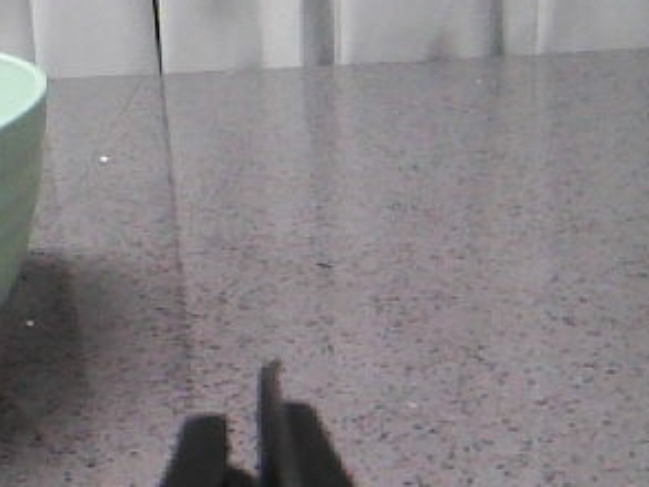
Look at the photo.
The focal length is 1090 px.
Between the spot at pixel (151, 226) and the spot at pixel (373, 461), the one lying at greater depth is the spot at pixel (151, 226).
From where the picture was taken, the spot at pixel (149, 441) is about 32.0cm away.
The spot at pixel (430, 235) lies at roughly 46.3cm from the camera.
